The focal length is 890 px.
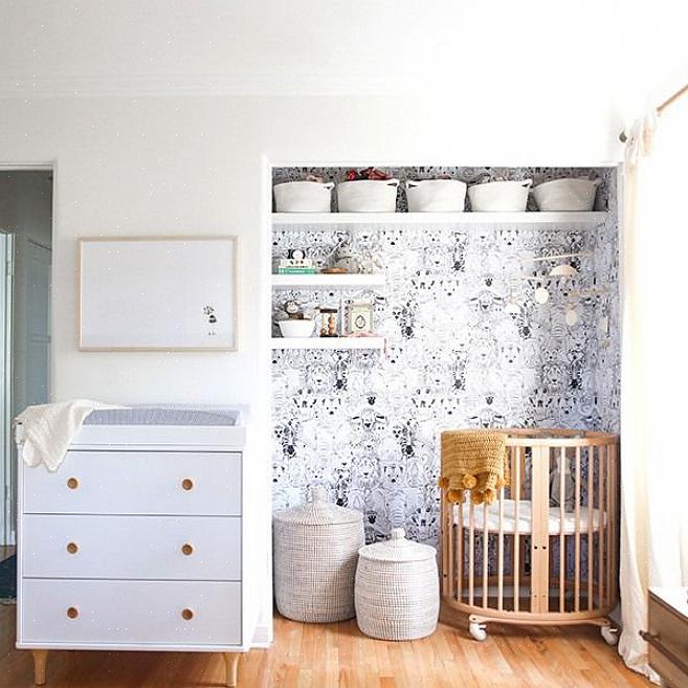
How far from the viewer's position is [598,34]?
3.16m

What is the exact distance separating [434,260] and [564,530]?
5.00 feet

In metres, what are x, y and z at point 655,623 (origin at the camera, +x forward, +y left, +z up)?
(2.51, -0.88, -0.79)

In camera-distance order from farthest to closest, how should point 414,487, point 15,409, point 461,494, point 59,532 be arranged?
point 15,409
point 414,487
point 461,494
point 59,532

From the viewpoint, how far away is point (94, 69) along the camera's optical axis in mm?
3545

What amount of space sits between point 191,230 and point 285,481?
149cm

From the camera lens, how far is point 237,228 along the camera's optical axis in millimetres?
3688

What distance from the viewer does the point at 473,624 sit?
378 centimetres

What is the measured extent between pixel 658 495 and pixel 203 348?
1.87m

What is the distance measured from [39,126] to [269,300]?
3.94ft

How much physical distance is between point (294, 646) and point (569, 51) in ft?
8.55

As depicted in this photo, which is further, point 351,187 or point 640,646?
point 351,187

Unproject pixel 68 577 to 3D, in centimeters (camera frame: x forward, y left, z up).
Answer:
(315, 98, -83)

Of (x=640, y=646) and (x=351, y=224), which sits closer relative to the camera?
(x=640, y=646)

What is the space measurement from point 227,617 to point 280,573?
94cm

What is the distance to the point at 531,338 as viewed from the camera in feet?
14.8

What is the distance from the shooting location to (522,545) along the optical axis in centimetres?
448

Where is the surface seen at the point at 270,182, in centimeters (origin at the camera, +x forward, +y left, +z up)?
(380, 31, 69)

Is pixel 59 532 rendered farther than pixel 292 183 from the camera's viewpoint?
No

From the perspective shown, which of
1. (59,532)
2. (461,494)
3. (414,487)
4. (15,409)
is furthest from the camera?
(15,409)

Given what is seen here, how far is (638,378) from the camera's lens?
11.6 feet

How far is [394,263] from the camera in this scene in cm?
454

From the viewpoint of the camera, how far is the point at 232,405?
3.65 metres
